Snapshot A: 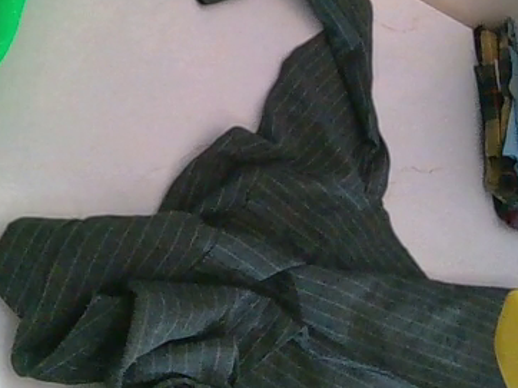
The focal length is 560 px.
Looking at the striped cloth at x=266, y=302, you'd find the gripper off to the left in this shot.
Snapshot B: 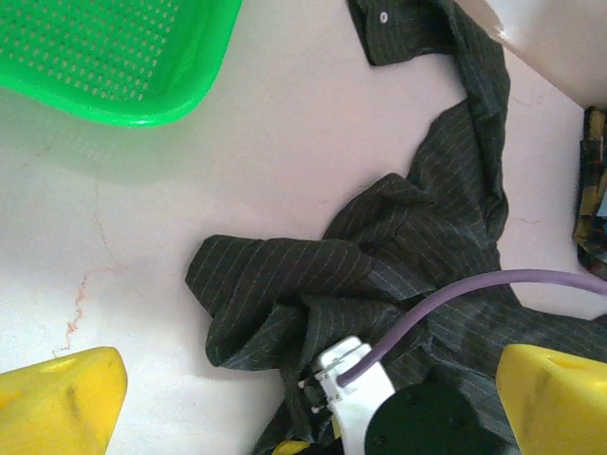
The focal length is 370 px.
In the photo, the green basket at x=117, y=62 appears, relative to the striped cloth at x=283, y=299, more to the left.
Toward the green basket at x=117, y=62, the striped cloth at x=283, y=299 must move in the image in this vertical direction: up.
